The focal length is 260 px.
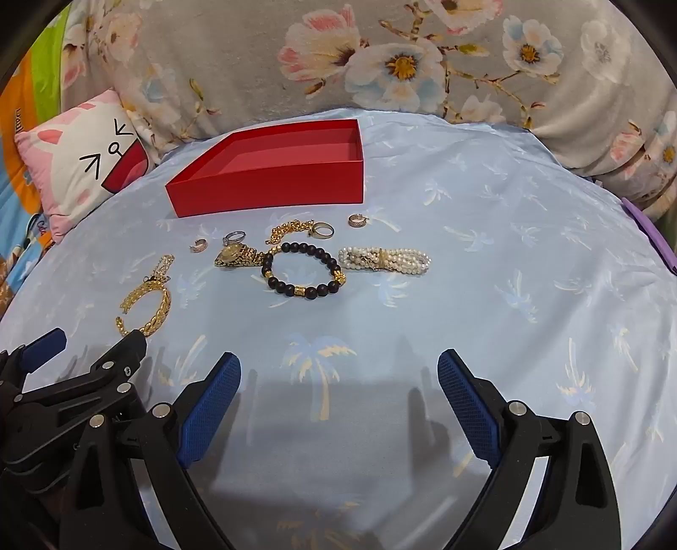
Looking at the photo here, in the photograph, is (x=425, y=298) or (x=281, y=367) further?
(x=425, y=298)

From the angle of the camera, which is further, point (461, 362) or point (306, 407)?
point (306, 407)

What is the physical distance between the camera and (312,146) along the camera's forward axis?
427 millimetres

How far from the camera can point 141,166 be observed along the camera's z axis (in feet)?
1.654

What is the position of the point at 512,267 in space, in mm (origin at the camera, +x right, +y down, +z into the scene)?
(151, -15, 193)

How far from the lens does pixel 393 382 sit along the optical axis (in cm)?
13.4

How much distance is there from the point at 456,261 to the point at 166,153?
2.502ft

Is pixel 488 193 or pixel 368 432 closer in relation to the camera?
pixel 368 432

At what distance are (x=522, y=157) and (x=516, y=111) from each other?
0.157m

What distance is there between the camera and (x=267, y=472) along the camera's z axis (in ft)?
0.327

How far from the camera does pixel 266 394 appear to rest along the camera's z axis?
0.131m

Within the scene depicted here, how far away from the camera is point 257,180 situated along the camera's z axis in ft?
0.832

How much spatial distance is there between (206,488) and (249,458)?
1.24 inches

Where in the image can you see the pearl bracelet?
[384,259]

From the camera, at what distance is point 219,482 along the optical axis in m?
0.093

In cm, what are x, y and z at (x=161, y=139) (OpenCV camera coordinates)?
(-50.0, -40.8, 52.4)

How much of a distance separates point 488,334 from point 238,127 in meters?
0.668

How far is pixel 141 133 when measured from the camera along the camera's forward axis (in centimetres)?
49.0
